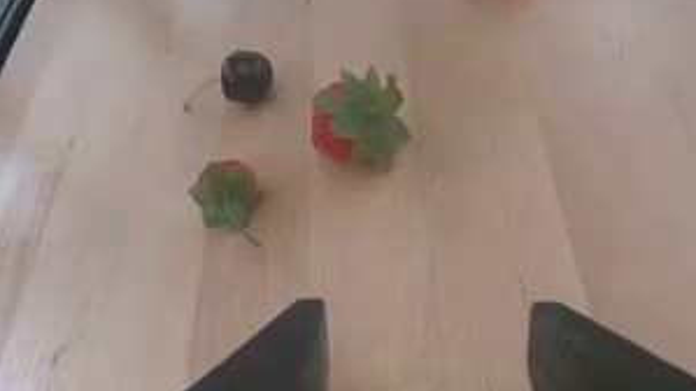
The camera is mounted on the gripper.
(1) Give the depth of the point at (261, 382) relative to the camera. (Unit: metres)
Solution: 0.077
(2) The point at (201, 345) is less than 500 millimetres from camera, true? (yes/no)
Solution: yes
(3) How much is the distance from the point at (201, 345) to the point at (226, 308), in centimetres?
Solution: 1.7
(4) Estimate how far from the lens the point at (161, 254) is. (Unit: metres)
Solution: 0.317
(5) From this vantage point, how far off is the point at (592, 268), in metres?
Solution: 0.231
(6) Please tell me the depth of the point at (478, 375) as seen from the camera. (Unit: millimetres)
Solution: 223
